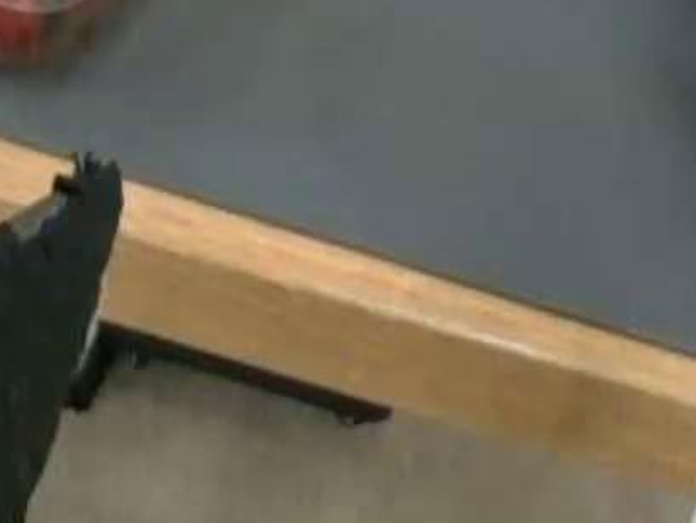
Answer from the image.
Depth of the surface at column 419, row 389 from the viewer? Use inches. 8.5 in.
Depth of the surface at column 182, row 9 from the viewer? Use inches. 11.4 in.
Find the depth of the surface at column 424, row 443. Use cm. 124.4 cm.
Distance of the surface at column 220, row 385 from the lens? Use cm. 125.3 cm.
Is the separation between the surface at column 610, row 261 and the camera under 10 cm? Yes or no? No.
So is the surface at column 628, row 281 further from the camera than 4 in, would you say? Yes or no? Yes.
